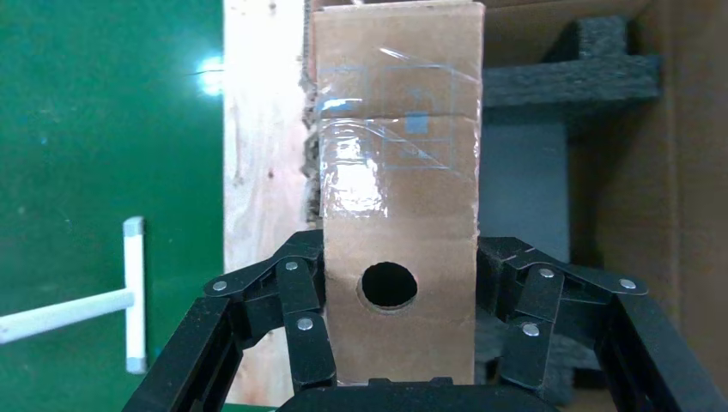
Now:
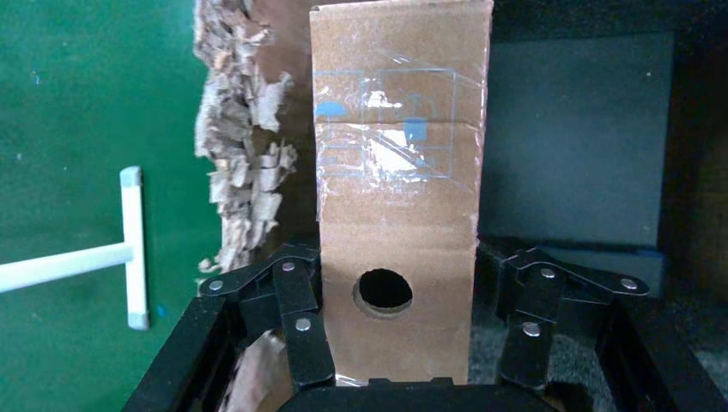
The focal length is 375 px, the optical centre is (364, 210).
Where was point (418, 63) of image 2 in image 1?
moved
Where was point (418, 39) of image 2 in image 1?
moved
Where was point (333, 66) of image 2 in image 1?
moved
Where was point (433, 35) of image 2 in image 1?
moved
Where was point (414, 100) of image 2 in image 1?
moved
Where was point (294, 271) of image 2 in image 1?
on the gripper
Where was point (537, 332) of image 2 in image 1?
on the gripper
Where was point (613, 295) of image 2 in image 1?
on the gripper
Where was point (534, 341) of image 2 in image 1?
on the gripper
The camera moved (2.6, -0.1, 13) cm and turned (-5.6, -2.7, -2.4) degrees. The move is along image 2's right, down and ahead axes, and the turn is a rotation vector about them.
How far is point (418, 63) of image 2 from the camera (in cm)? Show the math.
Match in image 1: it moved, so can't triangulate
Depth by eye ~ 11.4 cm
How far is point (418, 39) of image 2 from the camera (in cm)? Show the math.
Match in image 1: it moved, so can't triangulate
Depth by eye ~ 11.2 cm
